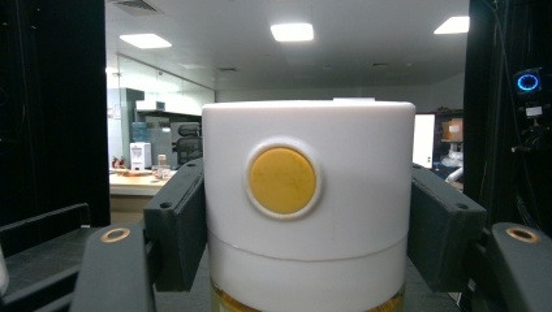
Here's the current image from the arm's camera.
what's the real distance the white lid at (306, 189) to pixel (50, 161)
No need to be exact.
About 1.5 meters.
In terms of distance from the camera, does pixel (380, 38) exceed the white lid at (306, 189)? Answer yes or no.
Yes.
For this image, determine the depth of pixel (289, 91). No need to be exact.
Pixel (289, 91) sits about 6.1 meters away.
Give me the direct distance from pixel (233, 187) to pixel (289, 91). No need to be exact.
Estimated: 6.2 meters.
checking depth order, pixel (50, 161) or pixel (233, 187) nearer the camera?
Pretty sure it's pixel (233, 187).
